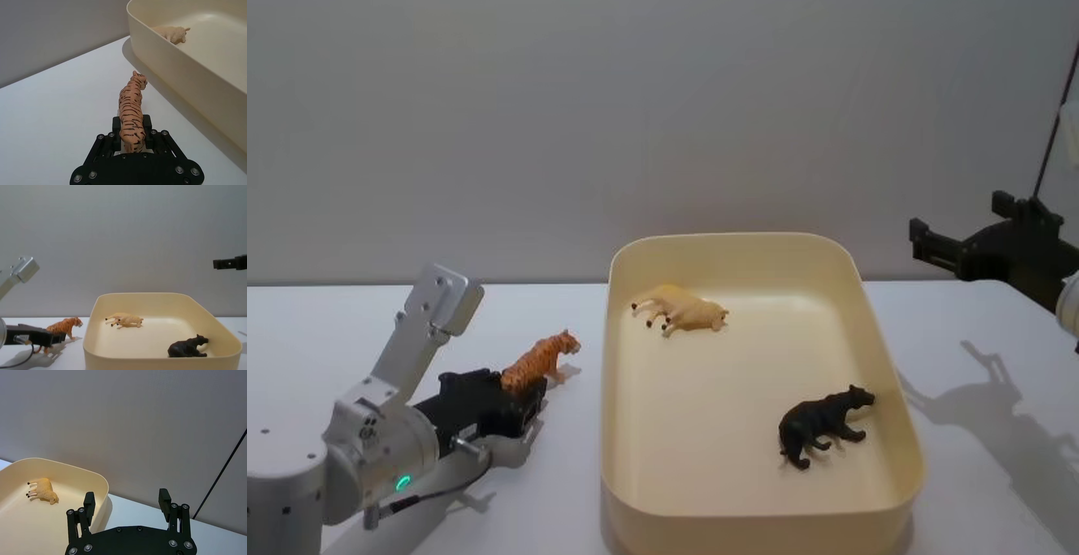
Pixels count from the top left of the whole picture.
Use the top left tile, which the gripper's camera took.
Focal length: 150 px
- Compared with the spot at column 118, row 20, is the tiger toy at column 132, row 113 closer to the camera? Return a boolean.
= True
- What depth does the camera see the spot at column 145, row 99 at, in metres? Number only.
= 0.220
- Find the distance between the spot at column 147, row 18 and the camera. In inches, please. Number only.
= 10.5
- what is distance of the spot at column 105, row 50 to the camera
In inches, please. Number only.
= 11.1
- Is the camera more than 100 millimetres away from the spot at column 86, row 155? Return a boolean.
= True
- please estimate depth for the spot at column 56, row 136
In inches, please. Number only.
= 7.1
